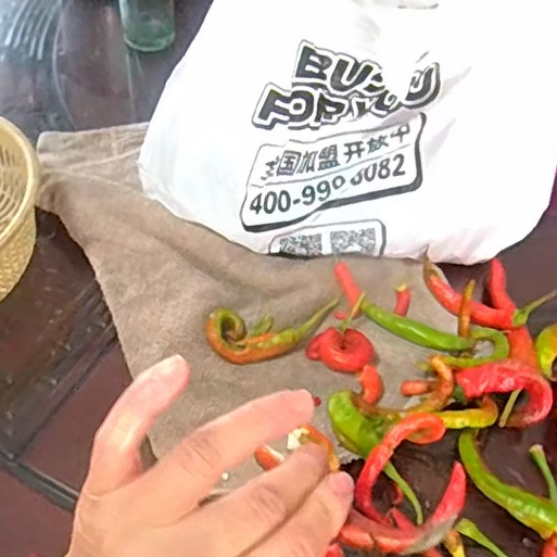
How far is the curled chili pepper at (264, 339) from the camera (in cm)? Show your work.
Edges: (205, 321), (332, 312)
Real span ≈ 8.0 cm
Apparent span = √((332 - 205)² + (321 - 312)²) = 127 px
Focal length ≈ 650 px
Depth = focal length × real span / apparent span = 650 × 8.0 / 127 = 40.9 cm
